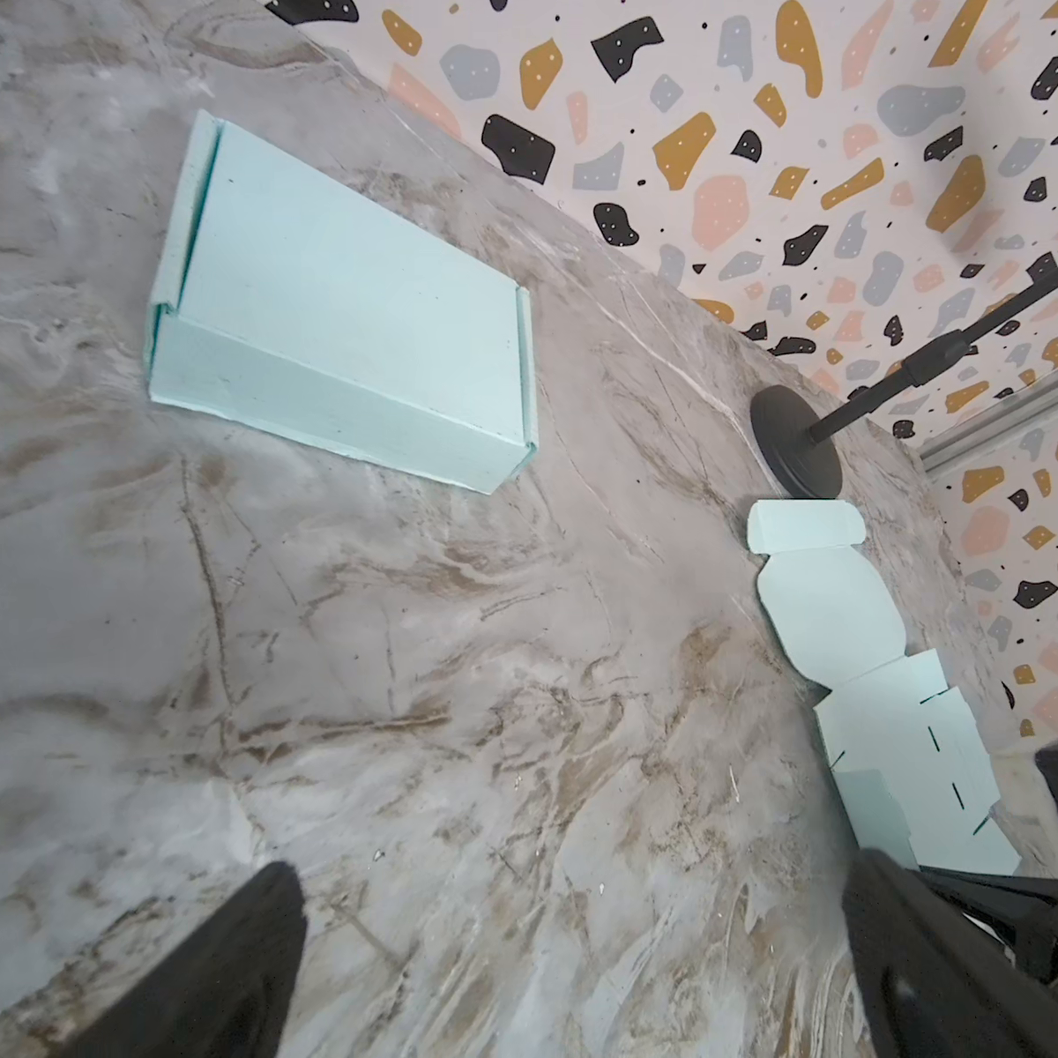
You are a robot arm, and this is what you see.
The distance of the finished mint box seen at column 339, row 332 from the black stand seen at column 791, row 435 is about 406 mm.
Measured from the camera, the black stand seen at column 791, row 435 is 524 mm away.
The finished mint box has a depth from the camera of 238 mm.
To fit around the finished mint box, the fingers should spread 155 mm.
